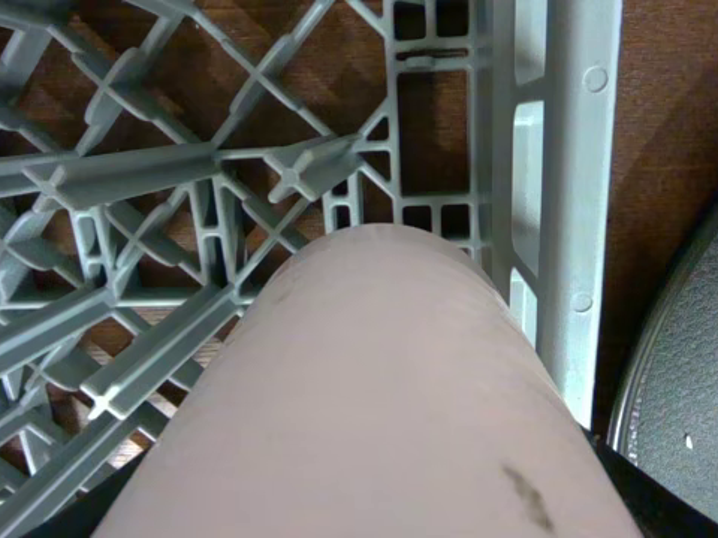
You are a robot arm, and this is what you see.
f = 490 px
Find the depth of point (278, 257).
~19.0 centimetres
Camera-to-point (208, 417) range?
~6.3 centimetres
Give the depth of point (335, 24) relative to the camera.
~16.6 centimetres
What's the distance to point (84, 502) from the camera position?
~6.4 centimetres
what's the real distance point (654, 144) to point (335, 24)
~12.1 centimetres
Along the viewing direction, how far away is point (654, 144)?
~17.0 centimetres
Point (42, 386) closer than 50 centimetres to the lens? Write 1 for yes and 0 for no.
1
